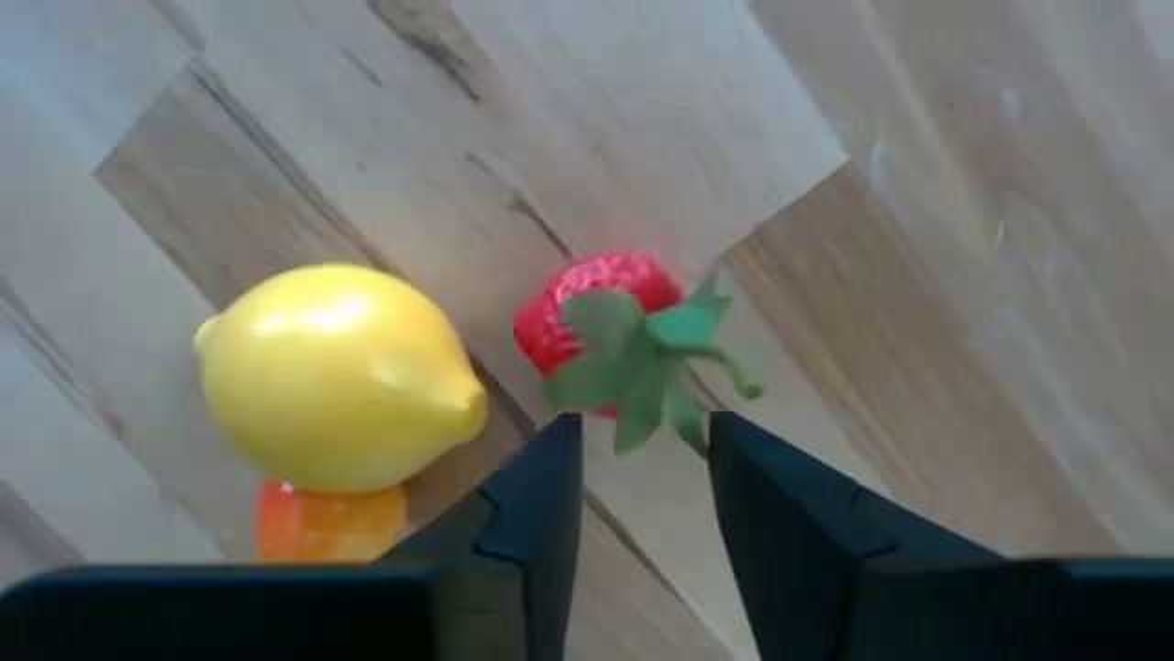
**What width must the gripper clear to close on the yellow toy lemon in inches? Round it. Number only.**
2

**Give the depth of the yellow toy lemon relative to the camera. I need it in inches. Round it. Number only.**
4

